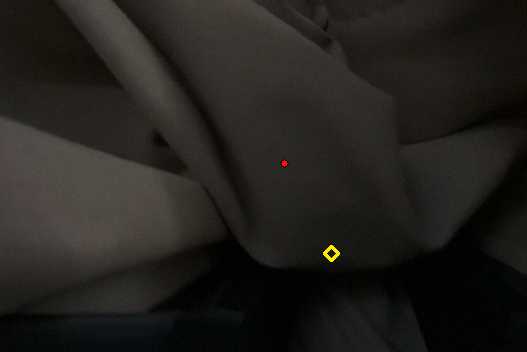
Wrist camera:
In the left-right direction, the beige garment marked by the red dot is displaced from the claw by 1.5 cm left.
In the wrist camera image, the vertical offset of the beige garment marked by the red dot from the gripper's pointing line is 2.9 cm up.
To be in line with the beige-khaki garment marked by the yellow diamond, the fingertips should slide 0.6 cm left.
